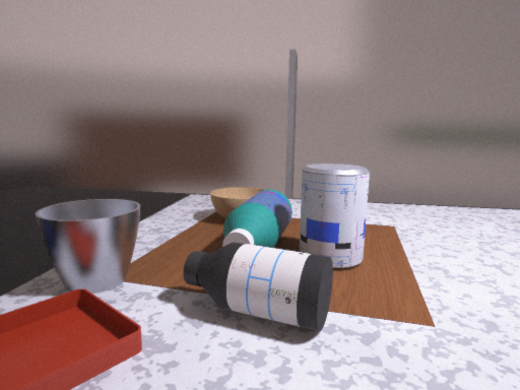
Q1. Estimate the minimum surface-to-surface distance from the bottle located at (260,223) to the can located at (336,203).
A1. 2.2 centimeters

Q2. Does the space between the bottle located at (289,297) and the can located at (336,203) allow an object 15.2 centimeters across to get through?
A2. no

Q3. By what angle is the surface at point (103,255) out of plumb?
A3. 14°

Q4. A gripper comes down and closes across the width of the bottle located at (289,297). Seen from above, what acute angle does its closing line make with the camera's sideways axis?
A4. 68°

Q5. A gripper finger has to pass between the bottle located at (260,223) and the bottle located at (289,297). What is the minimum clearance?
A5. 3.1 centimeters

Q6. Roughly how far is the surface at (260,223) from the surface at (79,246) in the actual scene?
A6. 17.6 centimeters

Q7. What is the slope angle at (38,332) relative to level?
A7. 0°

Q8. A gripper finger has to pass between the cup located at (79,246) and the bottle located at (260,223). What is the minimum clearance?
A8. 8.5 centimeters

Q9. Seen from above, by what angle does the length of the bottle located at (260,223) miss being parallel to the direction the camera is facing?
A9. 14°

